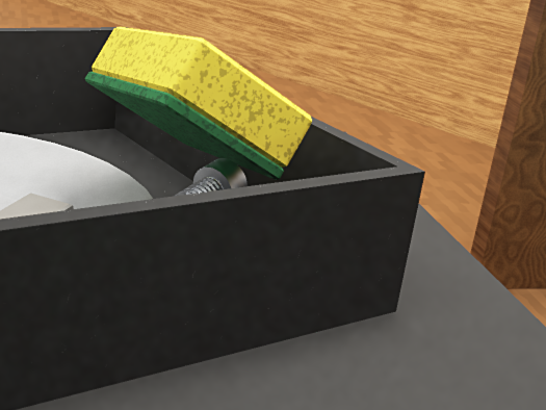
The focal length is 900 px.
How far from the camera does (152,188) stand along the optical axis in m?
0.56

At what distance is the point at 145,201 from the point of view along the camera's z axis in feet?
1.13

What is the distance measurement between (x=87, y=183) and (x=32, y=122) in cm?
13.0

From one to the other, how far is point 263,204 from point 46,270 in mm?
95

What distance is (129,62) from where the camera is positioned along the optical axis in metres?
0.44

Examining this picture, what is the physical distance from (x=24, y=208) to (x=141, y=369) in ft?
0.40

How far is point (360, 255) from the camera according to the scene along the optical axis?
1.377 feet

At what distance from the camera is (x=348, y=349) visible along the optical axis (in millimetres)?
411

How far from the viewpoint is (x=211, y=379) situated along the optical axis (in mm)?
373

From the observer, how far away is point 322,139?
1.535 feet

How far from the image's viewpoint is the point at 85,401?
1.138 feet

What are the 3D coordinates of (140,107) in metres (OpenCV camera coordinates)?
(-0.066, -0.048, 0.448)

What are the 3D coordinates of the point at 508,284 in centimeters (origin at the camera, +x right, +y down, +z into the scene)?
(50.5, 17.1, 194.5)

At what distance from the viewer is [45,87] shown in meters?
0.61

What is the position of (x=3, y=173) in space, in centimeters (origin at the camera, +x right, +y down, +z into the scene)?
(-15.7, -1.8, 52.1)
